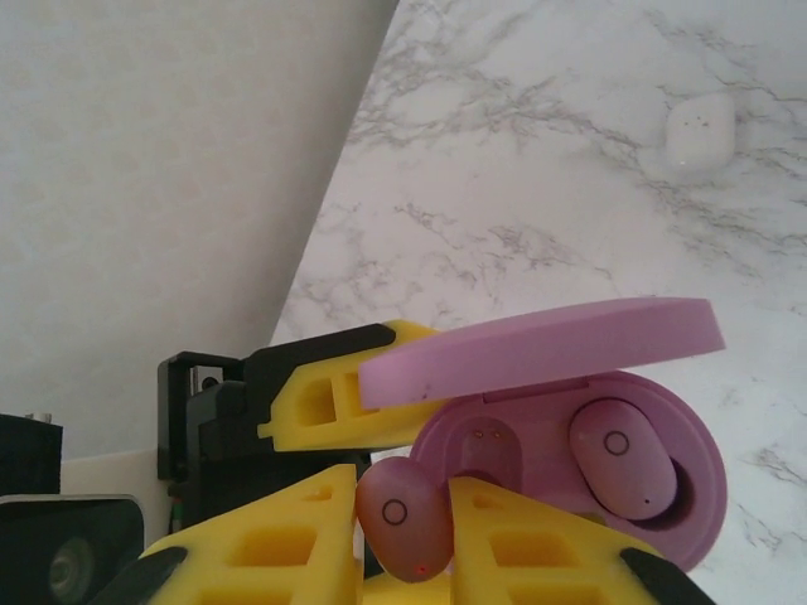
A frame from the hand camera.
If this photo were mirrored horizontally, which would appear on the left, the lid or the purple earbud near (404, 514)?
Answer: the lid
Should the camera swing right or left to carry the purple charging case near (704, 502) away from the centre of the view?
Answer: left
